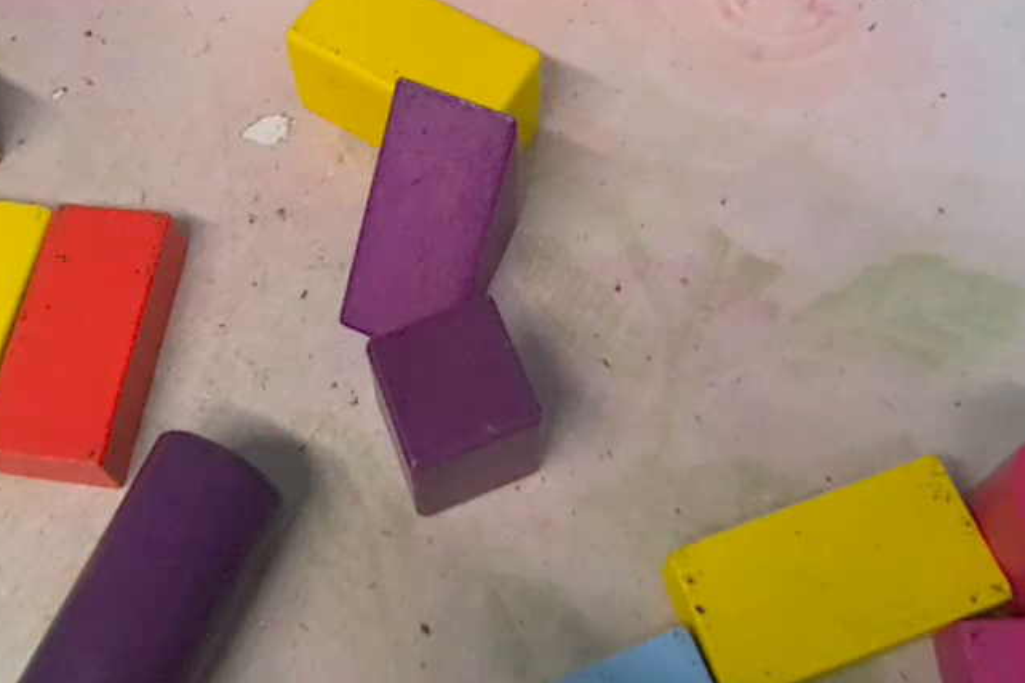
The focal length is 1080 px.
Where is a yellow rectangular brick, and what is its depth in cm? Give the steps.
Pixel: (853, 573)
Opposite edges: (695, 634), (974, 523)
Apparent size = sqrt((974 - 695)^2 + (634 - 523)^2) = 300 px
Physical size: about 6.1 cm
Distance from the camera = focal length * physical size / apparent size = 1080 * 6.1 / 300 = 22.0 cm
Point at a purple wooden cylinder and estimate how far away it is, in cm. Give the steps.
Pixel: (128, 645)
Opposite edges: (84, 571), (216, 646)
Apparent size = sqrt((216 - 84)^2 + (646 - 571)^2) = 152 px
Physical size: about 2.9 cm
Distance from the camera = focal length * physical size / apparent size = 1080 * 2.9 / 152 = 20.6 cm
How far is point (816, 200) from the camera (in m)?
0.27
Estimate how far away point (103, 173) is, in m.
0.28
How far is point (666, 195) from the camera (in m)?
0.27
